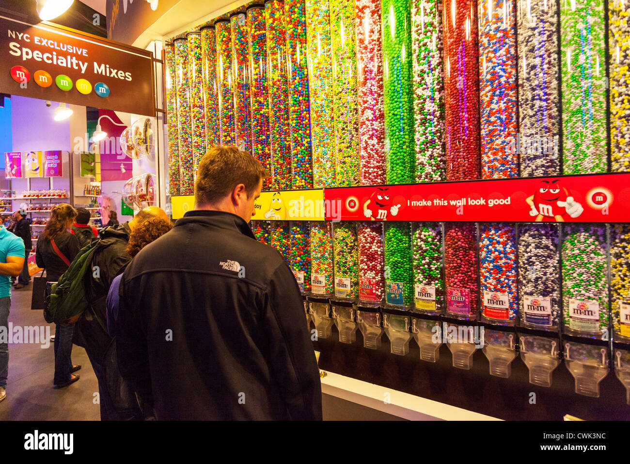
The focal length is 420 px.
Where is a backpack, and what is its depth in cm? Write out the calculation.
Location: (70, 289)
Edge pixels: (55, 323), (94, 239)
Size in the image = sqrt((94 - 55)^2 + (323 - 239)^2) = 93 px
Actual size ≈ 54.3 cm
Distance from the camera = focal length * actual size / size in the image = 420 * 54.3 / 93 = 245.2 cm
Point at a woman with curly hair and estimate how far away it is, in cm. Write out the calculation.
Location: (55, 266)
Edge pixels: (56, 206), (64, 386)
Size in the image = sqrt((64 - 56)^2 + (386 - 206)^2) = 180 px
Actual size ≈ 165.8 cm
Distance from the camera = focal length * actual size / size in the image = 420 * 165.8 / 180 = 386.9 cm
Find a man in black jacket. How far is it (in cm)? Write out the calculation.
Location: (218, 311)
Edge pixels: (203, 157), (229, 417)
Size in the image = sqrt((229 - 203)^2 + (417 - 157)^2) = 261 px
Actual size ≈ 80.4 cm
Distance from the camera = focal length * actual size / size in the image = 420 * 80.4 / 261 = 129.4 cm
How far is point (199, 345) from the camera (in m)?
1.272
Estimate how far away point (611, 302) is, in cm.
122.8
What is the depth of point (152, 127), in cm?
278.7
